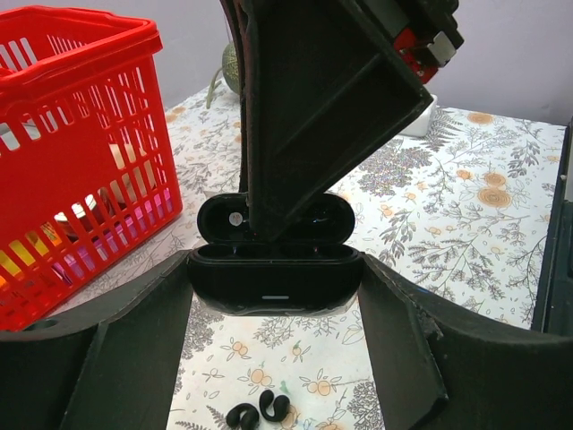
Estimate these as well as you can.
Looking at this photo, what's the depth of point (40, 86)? 27.4 centimeters
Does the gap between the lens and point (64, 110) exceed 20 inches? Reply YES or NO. NO
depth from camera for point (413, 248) 41.0 centimeters
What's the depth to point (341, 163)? 12.9 centimeters
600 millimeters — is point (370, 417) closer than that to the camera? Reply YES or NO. YES
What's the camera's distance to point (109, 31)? 38.5 centimeters
